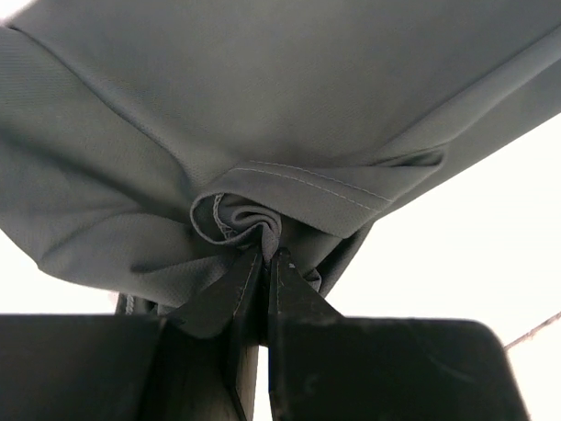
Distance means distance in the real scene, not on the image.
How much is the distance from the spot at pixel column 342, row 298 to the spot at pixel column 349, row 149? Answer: 11.6cm
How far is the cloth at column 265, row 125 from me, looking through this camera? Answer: 17.0cm
